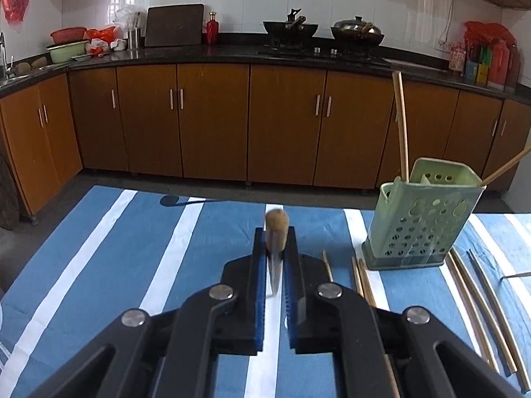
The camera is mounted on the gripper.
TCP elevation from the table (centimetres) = 19
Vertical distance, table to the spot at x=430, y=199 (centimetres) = 12
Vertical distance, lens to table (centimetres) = 28
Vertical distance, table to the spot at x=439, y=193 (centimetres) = 13
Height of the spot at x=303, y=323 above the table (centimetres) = 21
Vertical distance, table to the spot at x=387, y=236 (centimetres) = 6
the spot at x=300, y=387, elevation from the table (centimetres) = 0
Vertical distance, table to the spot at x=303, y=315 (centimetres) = 21
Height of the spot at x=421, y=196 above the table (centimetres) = 13
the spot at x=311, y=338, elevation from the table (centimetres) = 21
